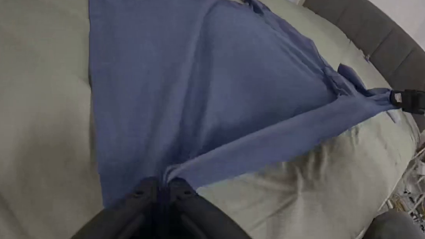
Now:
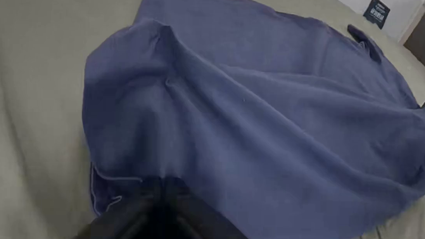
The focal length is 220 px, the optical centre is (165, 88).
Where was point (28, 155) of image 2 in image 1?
[62, 65]
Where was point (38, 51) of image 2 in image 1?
[42, 23]
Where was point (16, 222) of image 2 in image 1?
[66, 92]
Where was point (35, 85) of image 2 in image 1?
[50, 38]
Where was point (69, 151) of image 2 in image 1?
[83, 60]
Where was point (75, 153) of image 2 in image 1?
[86, 60]
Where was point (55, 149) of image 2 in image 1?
[76, 60]
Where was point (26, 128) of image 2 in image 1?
[55, 55]
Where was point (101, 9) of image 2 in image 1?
out of view
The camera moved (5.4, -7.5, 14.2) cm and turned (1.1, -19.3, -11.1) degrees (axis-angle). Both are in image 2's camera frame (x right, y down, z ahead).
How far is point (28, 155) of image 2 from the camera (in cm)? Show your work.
Match in image 1: (62, 65)
Lens distortion: too large to triangulate
Depth by eye: about 11.1 cm
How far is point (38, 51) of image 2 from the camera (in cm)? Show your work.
Match in image 1: (42, 23)
Lens distortion: too large to triangulate
Depth by eye: about 16.6 cm
